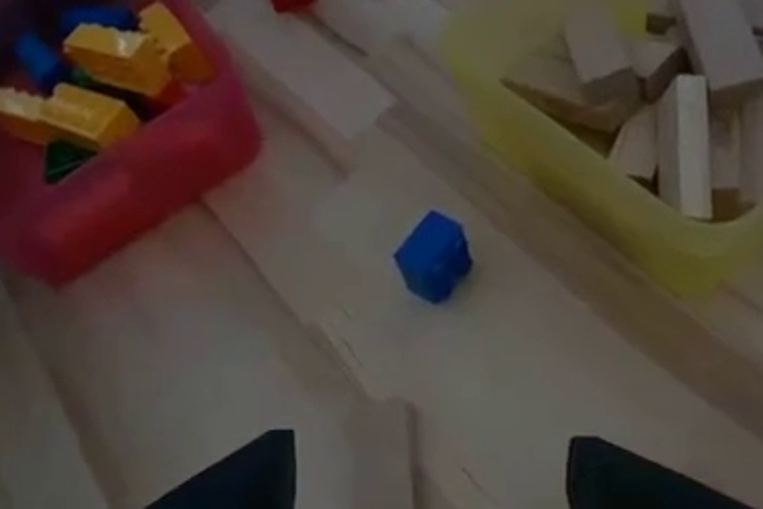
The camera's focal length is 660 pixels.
| fingertip-to-wooden block distance (metres) | 0.190 |
| fingertip-to-blue brick distance (metres) | 0.216 |
